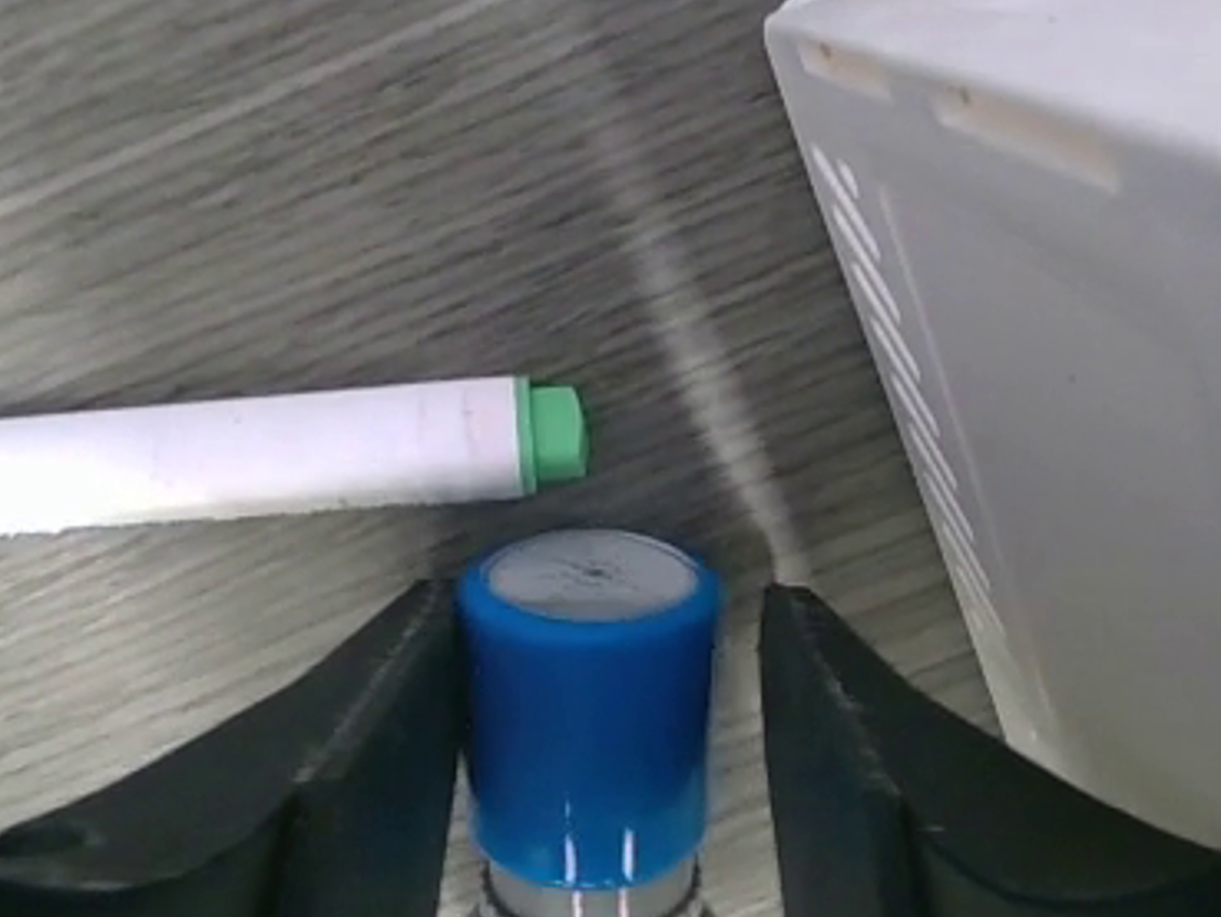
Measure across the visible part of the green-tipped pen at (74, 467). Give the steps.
Physical size ≈ 1.2 cm
Opposite edges: (70, 415), (79, 527)
Size in pixels = √((79 - 70)² + (527 - 415)²) = 112 px
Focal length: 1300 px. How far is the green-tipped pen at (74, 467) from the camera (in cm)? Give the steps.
Distance = focal length · physical size / size in pixels = 1300 · 1.2 / 112 = 13.9 cm
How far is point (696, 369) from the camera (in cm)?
14.5
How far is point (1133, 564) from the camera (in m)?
0.085
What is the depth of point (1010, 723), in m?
0.159
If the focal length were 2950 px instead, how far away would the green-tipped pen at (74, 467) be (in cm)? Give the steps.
Distance = focal length · physical size / size in pixels = 2950 · 1.2 / 112 = 31.6 cm
